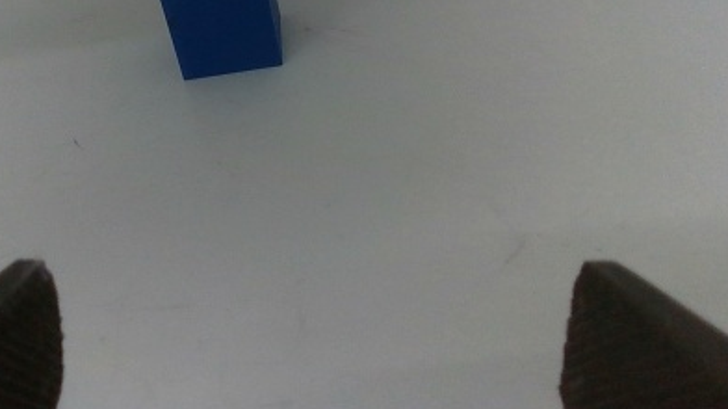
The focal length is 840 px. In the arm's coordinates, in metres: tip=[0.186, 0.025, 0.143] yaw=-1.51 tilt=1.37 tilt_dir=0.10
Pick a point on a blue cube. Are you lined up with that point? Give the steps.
Blue cube: at (225, 4)
Spot straight below the gripper: below the picture
Gap right in the picture ≈ -0.044 m
Gap up in the picture ≈ 0.275 m
Picture right, in the arm's axes = (cos(yaw), sin(yaw)) = (cos(-1.51), sin(-1.51)) = (0.061, -0.998)
Picture up, in the arm's axes = (-sin(yaw), cos(yaw)) = (0.998, 0.061)
Move = gap right * picture right + gap up * picture up = -0.044 * (0.061, -0.998) + 0.275 * (0.998, 0.061) = (0.272, 0.061) m
New position = tip + move = (0.186, 0.025) + (0.272, 0.061) = (0.458, 0.086) m
Length of the move = sqrt(0.272^2 + 0.061^2) = 0.279 m
Lined up (within 0.02 m)? 0.279 >= 0.02, so no
